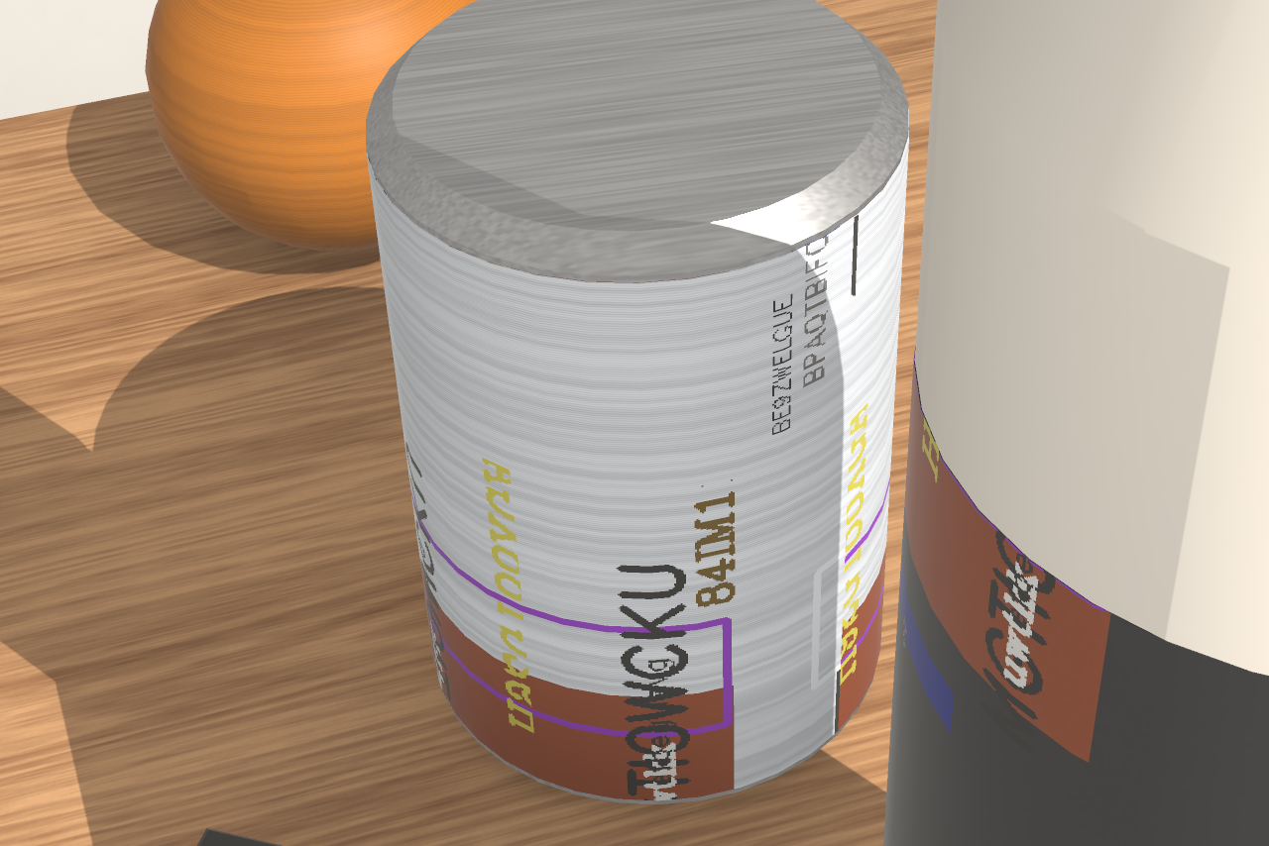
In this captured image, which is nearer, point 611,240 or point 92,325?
point 611,240

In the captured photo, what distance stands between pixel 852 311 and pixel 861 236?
1.2cm

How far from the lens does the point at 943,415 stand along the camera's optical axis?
188 mm

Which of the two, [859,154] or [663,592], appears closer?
[859,154]

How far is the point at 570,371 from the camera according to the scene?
0.967ft

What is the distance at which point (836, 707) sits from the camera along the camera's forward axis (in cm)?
35.5

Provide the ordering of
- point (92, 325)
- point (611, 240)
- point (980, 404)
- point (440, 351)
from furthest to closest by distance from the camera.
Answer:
point (92, 325), point (440, 351), point (611, 240), point (980, 404)

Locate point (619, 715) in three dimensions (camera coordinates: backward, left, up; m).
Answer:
(-0.337, 0.002, -0.043)

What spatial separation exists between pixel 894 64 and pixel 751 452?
0.746ft

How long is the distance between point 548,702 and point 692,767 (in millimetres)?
24

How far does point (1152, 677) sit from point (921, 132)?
1.071 ft

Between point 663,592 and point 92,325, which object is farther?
point 92,325

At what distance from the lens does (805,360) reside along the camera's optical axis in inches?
11.86

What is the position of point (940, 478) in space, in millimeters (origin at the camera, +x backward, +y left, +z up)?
(-192, -26, -5)

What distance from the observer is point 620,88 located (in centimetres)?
30.8

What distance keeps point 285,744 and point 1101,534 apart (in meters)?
0.219

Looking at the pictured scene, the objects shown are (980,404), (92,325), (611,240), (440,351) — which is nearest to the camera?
(980,404)

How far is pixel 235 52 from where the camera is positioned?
422mm

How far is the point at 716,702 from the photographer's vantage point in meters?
0.337

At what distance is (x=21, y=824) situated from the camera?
1.169 ft

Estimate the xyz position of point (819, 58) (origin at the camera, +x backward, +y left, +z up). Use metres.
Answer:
(-0.312, -0.025, 0.050)

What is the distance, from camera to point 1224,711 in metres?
0.175
